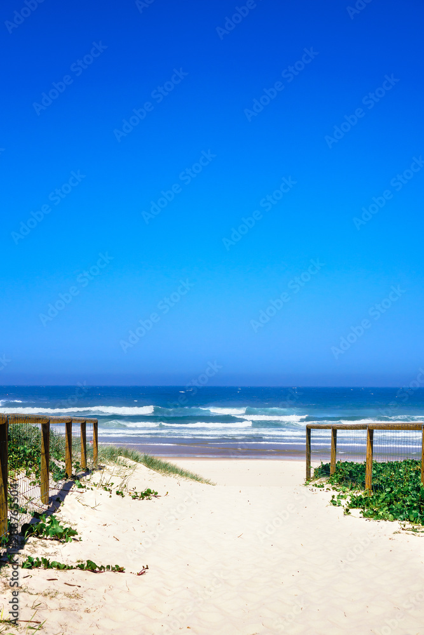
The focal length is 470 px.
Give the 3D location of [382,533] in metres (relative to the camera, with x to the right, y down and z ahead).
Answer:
(2.54, 3.22, 6.96)

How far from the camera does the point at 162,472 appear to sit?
1188 centimetres

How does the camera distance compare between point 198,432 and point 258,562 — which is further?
point 198,432

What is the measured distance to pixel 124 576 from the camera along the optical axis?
5.07 m

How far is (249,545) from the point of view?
6797 millimetres

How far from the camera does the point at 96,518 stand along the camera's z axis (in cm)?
692

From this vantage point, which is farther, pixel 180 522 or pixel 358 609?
pixel 180 522

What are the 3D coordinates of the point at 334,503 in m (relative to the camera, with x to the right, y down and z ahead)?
(2.32, 3.52, 8.84)

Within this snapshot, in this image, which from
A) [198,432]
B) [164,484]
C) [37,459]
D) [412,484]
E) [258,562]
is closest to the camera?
[258,562]

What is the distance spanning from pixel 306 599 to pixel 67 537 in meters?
2.86

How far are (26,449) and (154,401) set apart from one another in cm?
6167

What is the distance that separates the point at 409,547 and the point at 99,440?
22.4 m

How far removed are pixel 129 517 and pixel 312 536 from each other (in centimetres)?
290

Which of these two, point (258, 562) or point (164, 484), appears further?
point (164, 484)

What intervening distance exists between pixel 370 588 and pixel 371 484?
446 cm

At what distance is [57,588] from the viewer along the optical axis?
14.0 ft

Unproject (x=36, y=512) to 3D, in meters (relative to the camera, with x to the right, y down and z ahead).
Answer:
(-2.23, 2.48, 5.95)

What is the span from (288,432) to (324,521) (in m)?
27.3

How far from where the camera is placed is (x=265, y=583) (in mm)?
5262

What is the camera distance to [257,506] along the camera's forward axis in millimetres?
9359

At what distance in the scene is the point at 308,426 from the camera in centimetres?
1223

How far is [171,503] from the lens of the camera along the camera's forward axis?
9141mm

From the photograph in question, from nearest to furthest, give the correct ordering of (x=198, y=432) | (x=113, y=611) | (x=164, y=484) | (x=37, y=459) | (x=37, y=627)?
(x=37, y=627)
(x=113, y=611)
(x=37, y=459)
(x=164, y=484)
(x=198, y=432)
